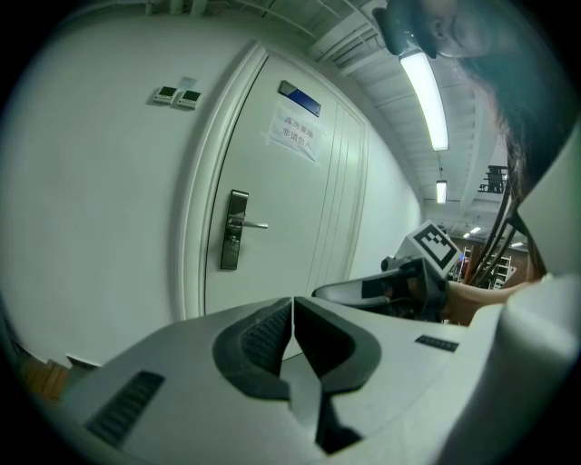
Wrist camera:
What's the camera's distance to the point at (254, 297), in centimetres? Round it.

It's roughly 62 cm from the lens.

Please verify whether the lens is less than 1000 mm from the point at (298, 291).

Yes

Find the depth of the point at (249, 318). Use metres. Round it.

Roughly 0.07 m.

